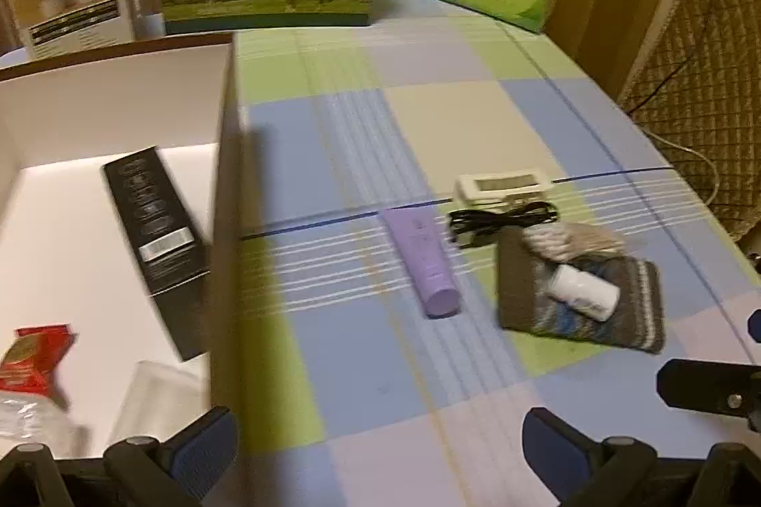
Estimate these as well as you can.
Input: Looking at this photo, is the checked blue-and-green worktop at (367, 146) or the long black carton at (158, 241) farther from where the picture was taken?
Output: The checked blue-and-green worktop.
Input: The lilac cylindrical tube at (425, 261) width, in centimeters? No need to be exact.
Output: 3 cm.
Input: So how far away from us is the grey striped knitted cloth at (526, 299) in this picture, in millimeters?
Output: 353 mm.
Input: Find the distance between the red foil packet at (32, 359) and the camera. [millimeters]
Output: 269 mm.
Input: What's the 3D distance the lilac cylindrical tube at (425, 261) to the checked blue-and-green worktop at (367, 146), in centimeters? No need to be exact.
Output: 16 cm.
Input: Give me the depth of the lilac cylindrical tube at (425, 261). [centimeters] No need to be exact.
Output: 36 cm.
